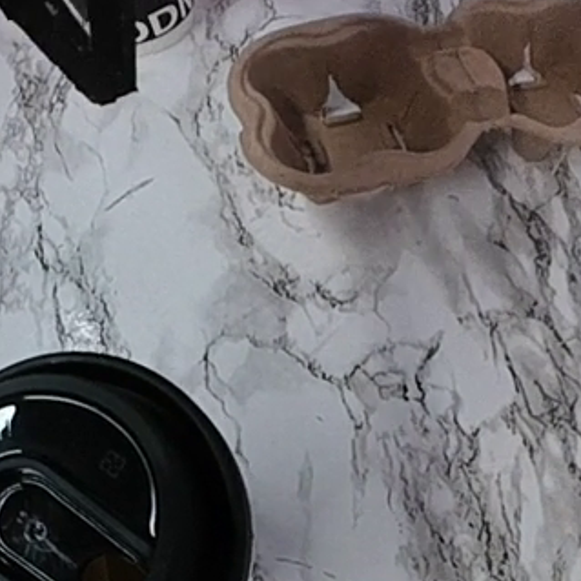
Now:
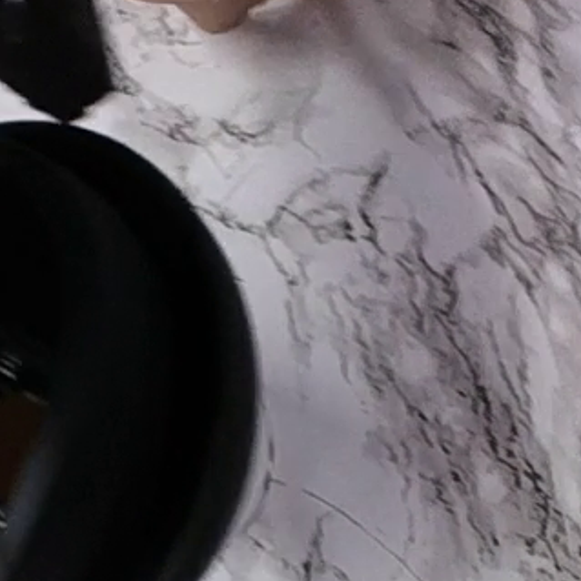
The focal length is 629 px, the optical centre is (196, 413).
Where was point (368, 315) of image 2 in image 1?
[411, 460]
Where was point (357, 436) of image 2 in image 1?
[393, 548]
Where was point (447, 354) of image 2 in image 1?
[464, 495]
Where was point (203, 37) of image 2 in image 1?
[308, 205]
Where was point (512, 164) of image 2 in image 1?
[534, 353]
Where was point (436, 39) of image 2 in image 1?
[491, 238]
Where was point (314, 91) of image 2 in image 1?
[392, 271]
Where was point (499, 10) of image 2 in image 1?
[544, 216]
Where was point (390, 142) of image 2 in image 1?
[445, 324]
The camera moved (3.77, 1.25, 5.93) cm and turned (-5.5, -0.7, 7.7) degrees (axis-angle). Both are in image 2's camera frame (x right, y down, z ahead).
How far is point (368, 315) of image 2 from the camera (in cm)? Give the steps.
Same point in image 1: (411, 460)
Lens distortion: too large to triangulate
Depth: about 18.0 cm
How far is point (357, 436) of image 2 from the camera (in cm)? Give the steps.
Same point in image 1: (393, 548)
Lens distortion: too large to triangulate
Depth: about 17.6 cm
